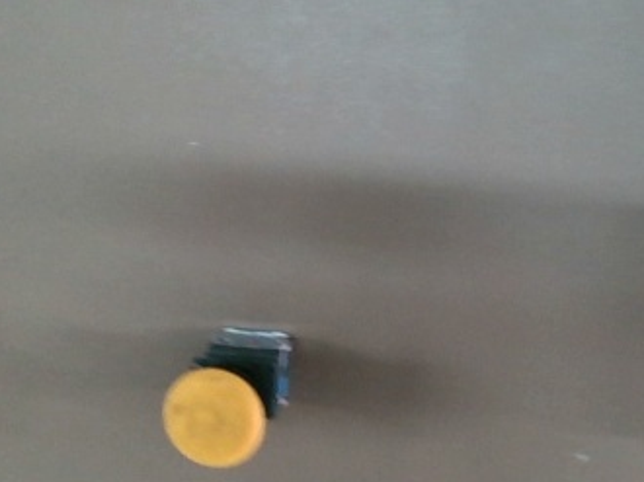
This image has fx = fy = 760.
Where along the depth axis is the yellow cap, counting from the camera? Report lengths in inches. Round it. Tell me briefly.
Answer: That's 11in.
Can the hand, opened 3in, get around the yellow cap? Return a boolean.
Answer: True
